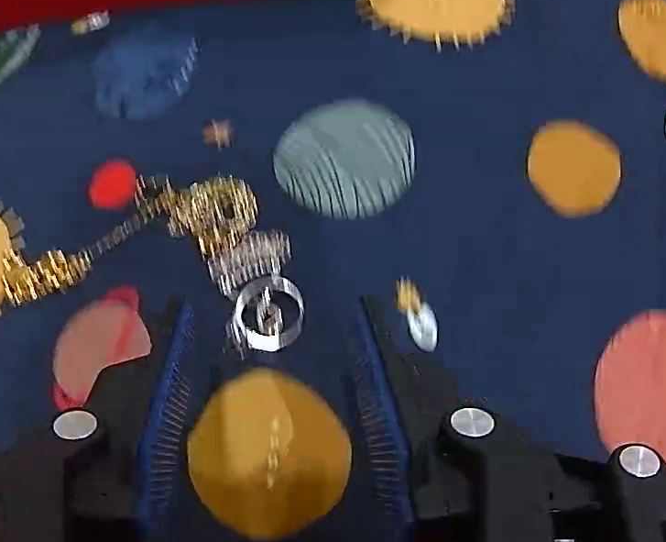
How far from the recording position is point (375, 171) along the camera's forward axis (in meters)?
0.190

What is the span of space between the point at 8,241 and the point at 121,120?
6.8cm

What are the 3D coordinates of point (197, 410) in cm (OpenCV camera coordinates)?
(-3.9, 4.2, 16.0)

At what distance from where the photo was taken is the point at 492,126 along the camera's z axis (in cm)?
19.2

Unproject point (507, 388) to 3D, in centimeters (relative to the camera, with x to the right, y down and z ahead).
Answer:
(4.9, 3.4, 15.3)

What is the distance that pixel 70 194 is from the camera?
0.659ft

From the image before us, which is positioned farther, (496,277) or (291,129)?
(291,129)

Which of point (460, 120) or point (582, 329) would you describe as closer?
point (582, 329)

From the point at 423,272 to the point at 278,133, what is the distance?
7.6 cm

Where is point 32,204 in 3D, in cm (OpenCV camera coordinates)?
(-11.8, -2.4, 20.1)

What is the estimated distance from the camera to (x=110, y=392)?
90 millimetres

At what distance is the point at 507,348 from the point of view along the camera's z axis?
0.158 meters

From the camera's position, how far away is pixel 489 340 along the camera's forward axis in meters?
0.160

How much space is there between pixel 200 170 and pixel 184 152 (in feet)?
0.037

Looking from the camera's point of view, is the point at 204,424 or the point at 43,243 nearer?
the point at 204,424

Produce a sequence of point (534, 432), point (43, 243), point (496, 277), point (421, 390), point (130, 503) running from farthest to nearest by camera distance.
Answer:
point (43, 243)
point (496, 277)
point (534, 432)
point (421, 390)
point (130, 503)

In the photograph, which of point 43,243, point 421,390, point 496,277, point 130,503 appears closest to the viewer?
point 130,503

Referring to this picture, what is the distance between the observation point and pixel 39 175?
20.7cm

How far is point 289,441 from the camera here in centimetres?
15.4

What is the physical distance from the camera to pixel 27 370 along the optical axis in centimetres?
17.0

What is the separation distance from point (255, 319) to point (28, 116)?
150mm

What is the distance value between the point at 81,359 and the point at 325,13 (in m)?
0.171

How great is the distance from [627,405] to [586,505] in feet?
0.282
